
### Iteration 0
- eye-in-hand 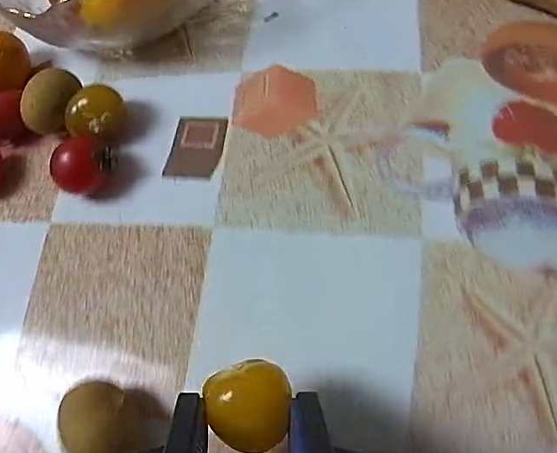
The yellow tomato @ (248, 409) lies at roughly 11.3 cm from the camera.

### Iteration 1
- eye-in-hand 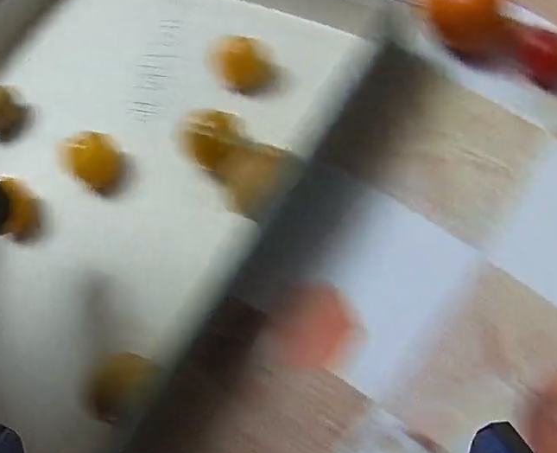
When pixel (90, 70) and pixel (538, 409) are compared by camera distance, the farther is pixel (90, 70).
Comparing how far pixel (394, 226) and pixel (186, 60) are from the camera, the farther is pixel (186, 60).

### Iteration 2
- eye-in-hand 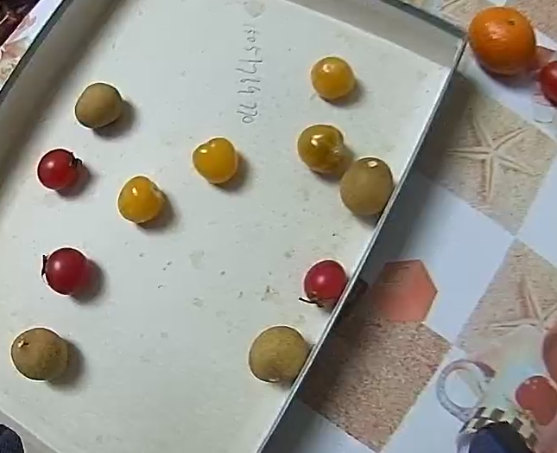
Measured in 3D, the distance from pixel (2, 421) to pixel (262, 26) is 26.0 cm.
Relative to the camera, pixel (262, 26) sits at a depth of 28.9 cm.
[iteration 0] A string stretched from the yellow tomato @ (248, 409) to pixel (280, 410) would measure 0.8 cm.
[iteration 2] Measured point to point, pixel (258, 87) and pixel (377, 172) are 8.3 cm apart.
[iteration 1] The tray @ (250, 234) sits 16.0 cm from the camera.
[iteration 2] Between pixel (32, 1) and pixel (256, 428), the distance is 56.0 cm.
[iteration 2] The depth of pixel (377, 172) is 24.1 cm.
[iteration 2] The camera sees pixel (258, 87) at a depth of 27.8 cm.
